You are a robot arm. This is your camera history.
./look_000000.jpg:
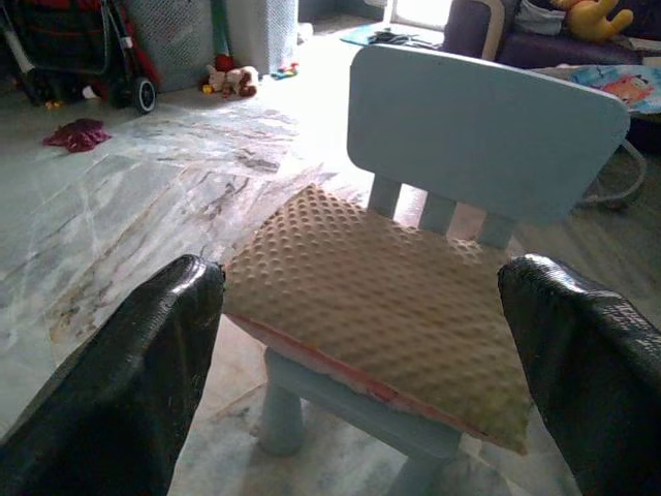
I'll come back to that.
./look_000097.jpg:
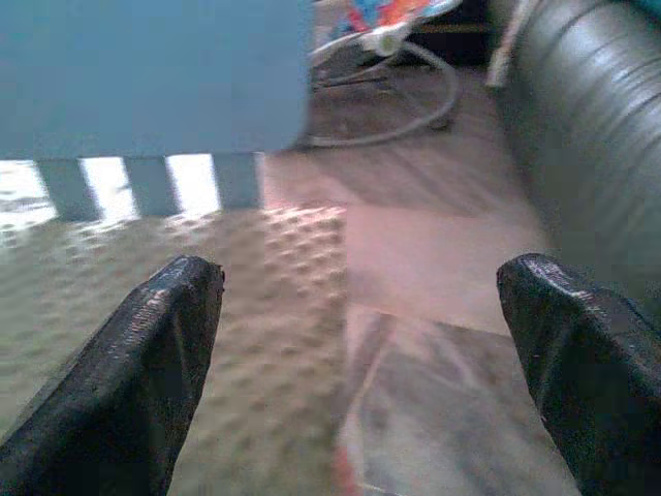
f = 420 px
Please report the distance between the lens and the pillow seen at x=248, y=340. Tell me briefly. 29.1 centimetres from the camera.
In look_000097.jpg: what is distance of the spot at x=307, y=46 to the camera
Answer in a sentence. It's about 31.9 centimetres away.
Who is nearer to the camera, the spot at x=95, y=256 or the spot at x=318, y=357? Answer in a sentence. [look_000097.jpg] The spot at x=318, y=357 is nearer the lens.
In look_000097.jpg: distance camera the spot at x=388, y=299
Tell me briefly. Depth: 85.0 centimetres.
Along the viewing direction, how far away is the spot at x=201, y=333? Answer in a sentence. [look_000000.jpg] It's 8.6 centimetres away.
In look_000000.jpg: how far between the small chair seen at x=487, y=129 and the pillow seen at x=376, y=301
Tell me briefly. Around 27.7 centimetres.
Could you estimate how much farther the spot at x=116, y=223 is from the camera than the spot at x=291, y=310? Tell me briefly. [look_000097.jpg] 8.1 centimetres farther.
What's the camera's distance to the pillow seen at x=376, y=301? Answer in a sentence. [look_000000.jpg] I'd say 53.3 centimetres.
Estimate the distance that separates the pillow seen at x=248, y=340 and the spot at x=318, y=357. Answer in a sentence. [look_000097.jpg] I'd say 5.0 centimetres.
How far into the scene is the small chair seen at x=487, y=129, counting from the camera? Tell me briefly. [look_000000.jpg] About 57.1 centimetres from the camera.
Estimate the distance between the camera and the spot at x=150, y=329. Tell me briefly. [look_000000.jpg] About 6.7 centimetres.
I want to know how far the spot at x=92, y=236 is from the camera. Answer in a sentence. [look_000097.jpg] It's 37.7 centimetres away.
